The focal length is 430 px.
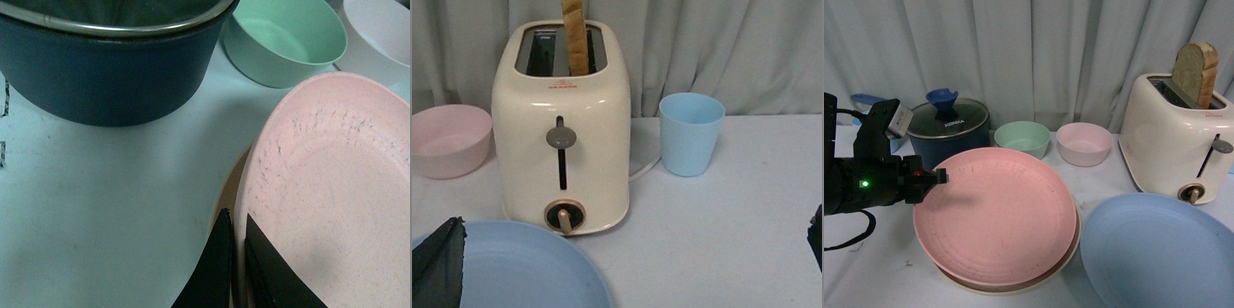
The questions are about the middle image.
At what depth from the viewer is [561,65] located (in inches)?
16.44

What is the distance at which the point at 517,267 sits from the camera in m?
0.41

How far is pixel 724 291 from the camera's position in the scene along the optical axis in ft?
1.33

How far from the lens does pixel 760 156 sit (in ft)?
1.90

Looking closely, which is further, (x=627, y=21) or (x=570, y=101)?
(x=627, y=21)

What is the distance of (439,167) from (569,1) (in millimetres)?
251

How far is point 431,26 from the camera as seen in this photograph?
19.63 inches

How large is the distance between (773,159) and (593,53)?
282 mm

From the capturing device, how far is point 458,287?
9.7cm

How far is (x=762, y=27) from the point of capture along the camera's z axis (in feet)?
1.82

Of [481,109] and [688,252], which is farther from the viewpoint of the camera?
[481,109]

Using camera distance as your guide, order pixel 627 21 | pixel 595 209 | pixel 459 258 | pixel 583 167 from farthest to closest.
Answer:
1. pixel 627 21
2. pixel 595 209
3. pixel 583 167
4. pixel 459 258

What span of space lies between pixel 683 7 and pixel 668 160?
0.631 feet

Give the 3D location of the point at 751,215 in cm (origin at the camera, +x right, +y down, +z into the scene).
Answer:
(14.8, 6.7, 48.8)

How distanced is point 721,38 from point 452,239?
523 millimetres

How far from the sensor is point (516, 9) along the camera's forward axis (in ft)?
1.61

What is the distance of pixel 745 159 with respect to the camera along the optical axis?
1.868 ft

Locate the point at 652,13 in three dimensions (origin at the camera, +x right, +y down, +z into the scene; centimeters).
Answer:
(4.4, -17.9, 53.1)

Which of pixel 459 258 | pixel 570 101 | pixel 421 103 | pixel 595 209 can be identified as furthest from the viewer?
pixel 421 103

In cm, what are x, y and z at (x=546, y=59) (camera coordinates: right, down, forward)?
(-8.4, -11.3, 49.7)

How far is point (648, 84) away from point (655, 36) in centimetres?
7.3

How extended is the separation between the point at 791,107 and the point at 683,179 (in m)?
0.24

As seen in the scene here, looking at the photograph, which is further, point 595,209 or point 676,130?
point 676,130
